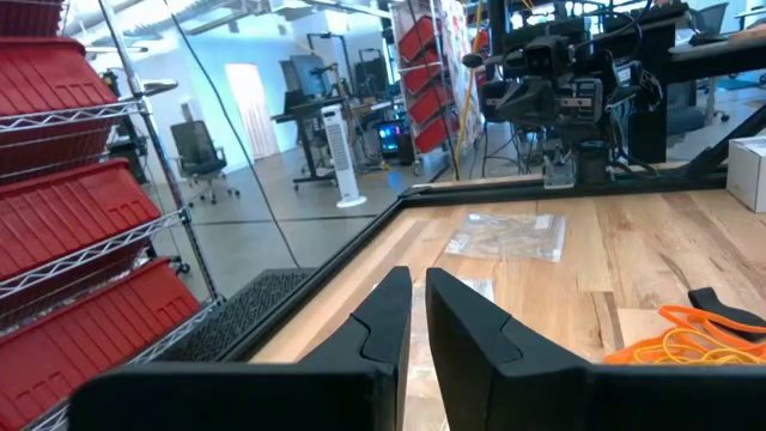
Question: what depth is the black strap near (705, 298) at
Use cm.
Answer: 34.3 cm

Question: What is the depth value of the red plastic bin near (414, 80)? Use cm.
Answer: 385.4 cm

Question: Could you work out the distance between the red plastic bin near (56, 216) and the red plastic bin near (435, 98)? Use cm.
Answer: 341.4 cm

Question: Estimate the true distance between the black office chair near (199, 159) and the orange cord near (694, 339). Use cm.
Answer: 511.9 cm

